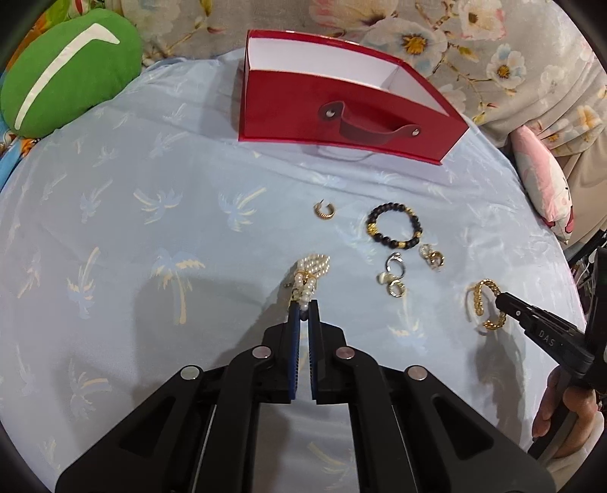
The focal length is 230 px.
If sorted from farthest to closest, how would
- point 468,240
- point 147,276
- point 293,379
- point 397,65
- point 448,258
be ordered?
1. point 397,65
2. point 468,240
3. point 448,258
4. point 147,276
5. point 293,379

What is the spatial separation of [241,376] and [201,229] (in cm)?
13.9

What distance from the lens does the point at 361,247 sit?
0.200 metres

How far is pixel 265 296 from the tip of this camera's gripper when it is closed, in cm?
3.8

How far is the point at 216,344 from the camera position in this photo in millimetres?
132

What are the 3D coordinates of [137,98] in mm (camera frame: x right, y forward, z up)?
(-286, 264, 254)

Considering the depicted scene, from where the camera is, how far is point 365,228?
0.213 m

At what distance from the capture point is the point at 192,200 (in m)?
0.187

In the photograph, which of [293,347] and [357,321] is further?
[357,321]

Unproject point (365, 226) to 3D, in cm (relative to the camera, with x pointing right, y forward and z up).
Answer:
(5.9, 21.4, 1.9)

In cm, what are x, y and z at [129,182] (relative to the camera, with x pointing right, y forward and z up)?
(-17.5, 18.0, 6.4)

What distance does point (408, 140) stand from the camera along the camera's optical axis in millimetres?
286

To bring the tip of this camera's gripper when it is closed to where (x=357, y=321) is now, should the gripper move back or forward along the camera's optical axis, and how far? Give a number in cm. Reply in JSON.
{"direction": "forward", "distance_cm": 3.2}

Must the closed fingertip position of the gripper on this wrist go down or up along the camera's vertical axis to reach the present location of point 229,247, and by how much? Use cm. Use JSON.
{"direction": "up", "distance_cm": 3.3}

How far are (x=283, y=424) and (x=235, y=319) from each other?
3.02 inches

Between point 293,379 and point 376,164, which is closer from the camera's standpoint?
point 293,379

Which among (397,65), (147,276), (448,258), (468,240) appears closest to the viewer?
(147,276)

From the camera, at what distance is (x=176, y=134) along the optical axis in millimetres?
229

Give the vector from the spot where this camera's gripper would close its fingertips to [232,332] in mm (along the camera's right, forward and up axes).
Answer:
(-46, 9, -21)

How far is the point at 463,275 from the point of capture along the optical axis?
214 mm

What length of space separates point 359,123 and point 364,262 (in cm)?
17.5

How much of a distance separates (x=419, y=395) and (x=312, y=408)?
99 millimetres

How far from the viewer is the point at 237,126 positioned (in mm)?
263

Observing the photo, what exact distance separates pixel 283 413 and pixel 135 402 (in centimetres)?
9.8

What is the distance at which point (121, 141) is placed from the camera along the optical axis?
0.208 meters

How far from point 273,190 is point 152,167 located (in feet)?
0.439
